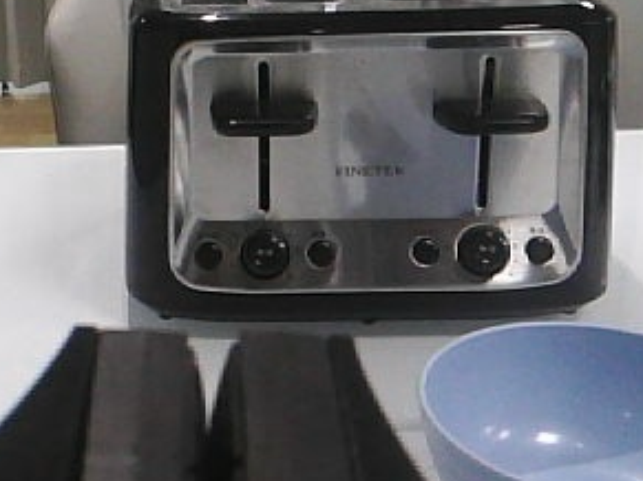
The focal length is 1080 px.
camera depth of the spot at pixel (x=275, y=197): 572 millimeters
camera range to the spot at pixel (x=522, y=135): 569 millimeters
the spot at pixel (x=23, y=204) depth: 791 millimeters
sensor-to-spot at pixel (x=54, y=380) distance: 102 millimeters
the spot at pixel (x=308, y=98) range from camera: 553 millimeters
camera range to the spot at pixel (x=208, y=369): 546 millimeters
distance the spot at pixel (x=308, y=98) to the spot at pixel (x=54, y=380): 460 millimeters
